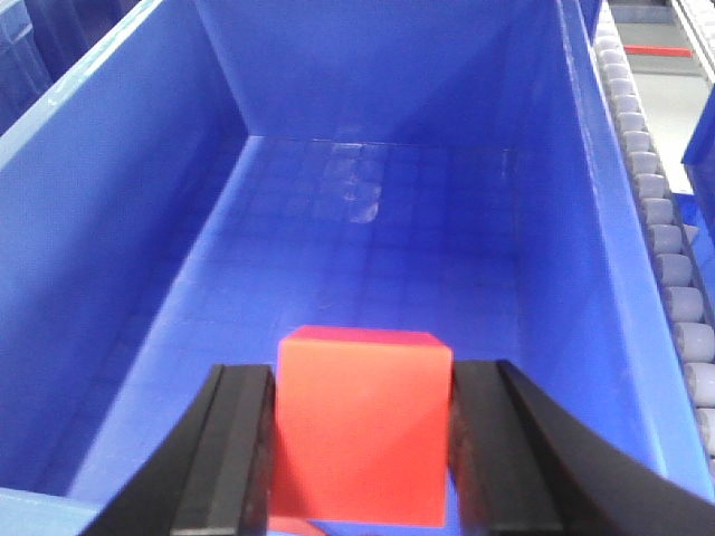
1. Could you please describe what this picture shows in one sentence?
A gripper with dark fingers holds a red block-like object over an otherwise empty blue plastic bin, with a row of grey rollers to the right.
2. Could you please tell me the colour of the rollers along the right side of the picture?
Light grey
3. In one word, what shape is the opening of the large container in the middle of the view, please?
Rectangular
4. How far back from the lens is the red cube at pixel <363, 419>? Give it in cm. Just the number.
10.8
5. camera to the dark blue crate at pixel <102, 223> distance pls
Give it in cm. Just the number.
40.8
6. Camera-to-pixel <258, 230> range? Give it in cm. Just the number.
51.5
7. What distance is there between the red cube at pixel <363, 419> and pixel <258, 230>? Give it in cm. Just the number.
42.1
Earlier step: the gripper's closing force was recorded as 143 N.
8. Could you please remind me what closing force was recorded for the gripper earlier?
It was 143 N.
